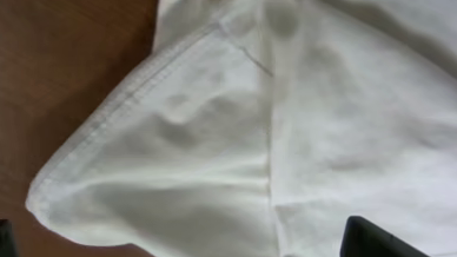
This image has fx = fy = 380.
The distance separating the white cloth at <358, 12> from the fingertips is 124 millimetres.
